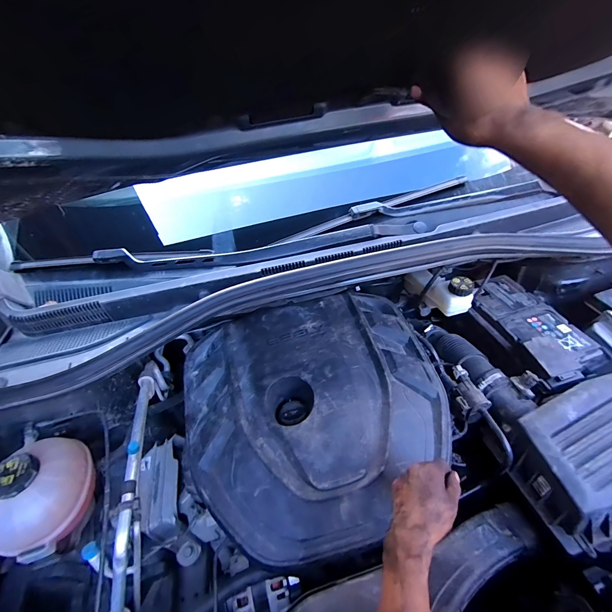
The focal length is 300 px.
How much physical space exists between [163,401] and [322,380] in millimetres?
421

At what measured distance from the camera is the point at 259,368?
0.611m

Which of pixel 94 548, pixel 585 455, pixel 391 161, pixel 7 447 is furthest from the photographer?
pixel 391 161

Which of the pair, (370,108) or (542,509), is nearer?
(370,108)

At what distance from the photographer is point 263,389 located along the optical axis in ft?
1.914

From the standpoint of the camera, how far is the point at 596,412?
507 millimetres

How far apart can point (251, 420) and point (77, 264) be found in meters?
0.486

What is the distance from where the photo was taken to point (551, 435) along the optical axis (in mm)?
491

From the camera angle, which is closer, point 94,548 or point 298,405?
point 94,548

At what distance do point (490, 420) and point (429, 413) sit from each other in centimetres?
10.2

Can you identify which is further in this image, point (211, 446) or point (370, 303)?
point (370, 303)

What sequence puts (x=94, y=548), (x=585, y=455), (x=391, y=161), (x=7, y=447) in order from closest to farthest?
(x=94, y=548) → (x=585, y=455) → (x=7, y=447) → (x=391, y=161)

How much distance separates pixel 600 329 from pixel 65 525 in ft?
3.610

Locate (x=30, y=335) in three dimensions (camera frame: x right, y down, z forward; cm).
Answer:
(-54.6, 5.9, 59.9)

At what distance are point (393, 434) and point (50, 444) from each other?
0.580m

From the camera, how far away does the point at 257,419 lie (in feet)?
1.814

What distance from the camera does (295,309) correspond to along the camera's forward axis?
720 mm

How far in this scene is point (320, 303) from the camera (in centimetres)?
71.9

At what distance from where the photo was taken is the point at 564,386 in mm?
564

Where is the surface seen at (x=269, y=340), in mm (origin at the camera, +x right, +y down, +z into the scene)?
(-78, 75, 656)

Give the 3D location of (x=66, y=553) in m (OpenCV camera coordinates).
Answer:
(-0.405, 0.419, 0.512)

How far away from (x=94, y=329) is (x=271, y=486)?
1.435 ft

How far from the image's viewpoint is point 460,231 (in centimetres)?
67.5
